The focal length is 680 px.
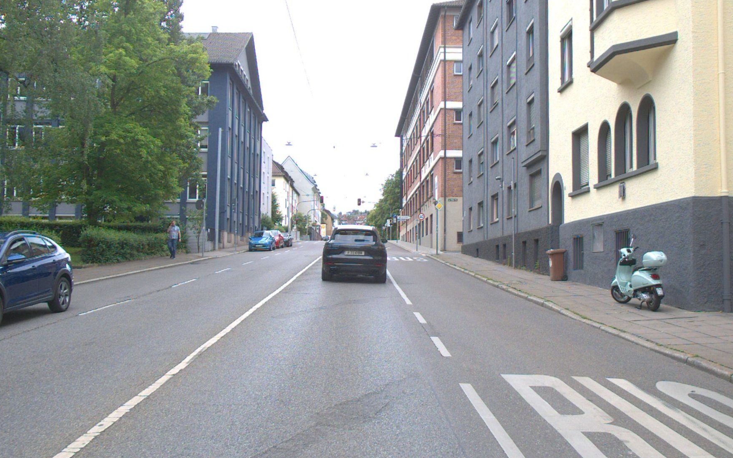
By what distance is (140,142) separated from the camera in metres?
29.9

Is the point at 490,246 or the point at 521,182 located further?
the point at 490,246

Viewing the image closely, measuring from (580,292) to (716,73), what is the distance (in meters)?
5.97

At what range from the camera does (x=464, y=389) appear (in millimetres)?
6709

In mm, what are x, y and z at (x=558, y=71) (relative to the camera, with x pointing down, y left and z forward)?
(-4909, -6299, 22073)

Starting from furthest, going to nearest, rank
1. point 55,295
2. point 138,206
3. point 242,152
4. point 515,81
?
point 242,152, point 138,206, point 515,81, point 55,295

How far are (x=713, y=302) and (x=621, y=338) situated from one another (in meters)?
3.45

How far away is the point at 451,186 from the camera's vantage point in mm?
53194

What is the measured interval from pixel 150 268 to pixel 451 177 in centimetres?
3032

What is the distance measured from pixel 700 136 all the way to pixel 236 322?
30.8 feet

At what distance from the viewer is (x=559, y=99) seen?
22.0 metres

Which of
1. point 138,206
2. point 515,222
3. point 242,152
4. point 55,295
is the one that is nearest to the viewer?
point 55,295

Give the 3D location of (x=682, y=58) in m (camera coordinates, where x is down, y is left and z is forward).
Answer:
(-3.30, -6.42, 13.63)

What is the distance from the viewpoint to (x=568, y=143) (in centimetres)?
2101

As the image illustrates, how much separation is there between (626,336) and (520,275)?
12.6 m

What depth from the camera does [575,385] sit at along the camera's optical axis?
6.97 metres

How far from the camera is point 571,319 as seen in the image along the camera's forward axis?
12.8 metres

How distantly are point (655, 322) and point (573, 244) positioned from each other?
855 cm

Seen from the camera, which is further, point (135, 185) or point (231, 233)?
point (231, 233)

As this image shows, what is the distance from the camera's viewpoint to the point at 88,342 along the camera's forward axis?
9.38 metres

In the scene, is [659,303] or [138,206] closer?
[659,303]

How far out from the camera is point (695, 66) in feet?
43.1

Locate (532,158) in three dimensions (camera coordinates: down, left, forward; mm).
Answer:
(-2473, -6084, 24749)
